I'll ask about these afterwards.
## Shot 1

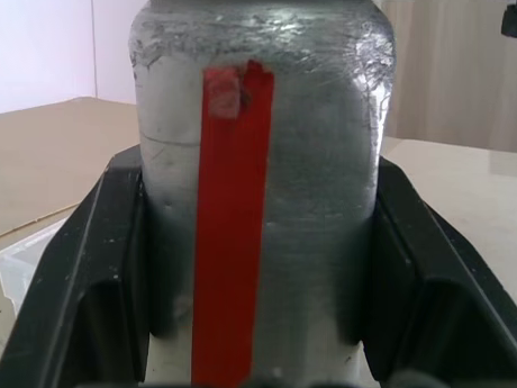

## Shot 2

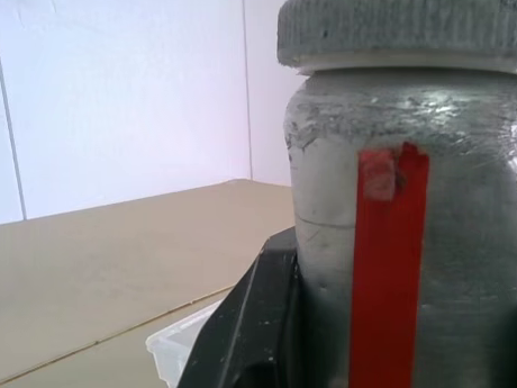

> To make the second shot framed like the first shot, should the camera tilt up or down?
Down.
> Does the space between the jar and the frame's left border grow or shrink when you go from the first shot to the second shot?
Grow.
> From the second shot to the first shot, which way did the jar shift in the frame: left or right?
Left.
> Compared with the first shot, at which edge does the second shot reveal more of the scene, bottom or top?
Top.
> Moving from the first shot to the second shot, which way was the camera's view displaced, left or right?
Left.
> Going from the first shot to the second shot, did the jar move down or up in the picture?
Down.
